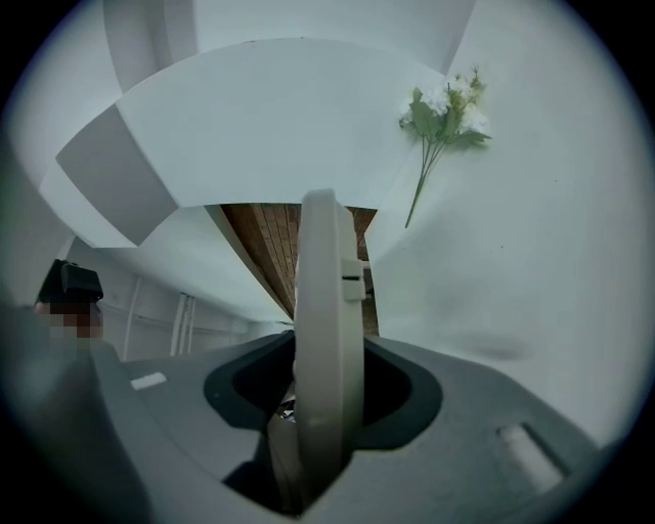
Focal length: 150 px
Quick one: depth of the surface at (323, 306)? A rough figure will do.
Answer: The depth is 0.07 m.
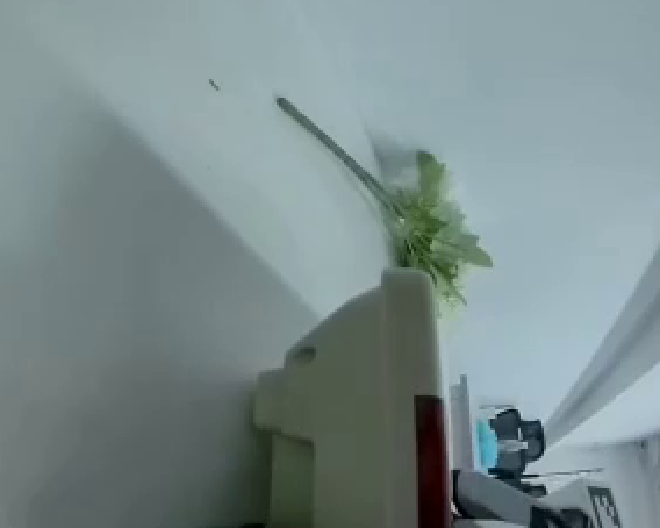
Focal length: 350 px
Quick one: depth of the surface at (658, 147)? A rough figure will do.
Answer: The depth is 0.32 m.
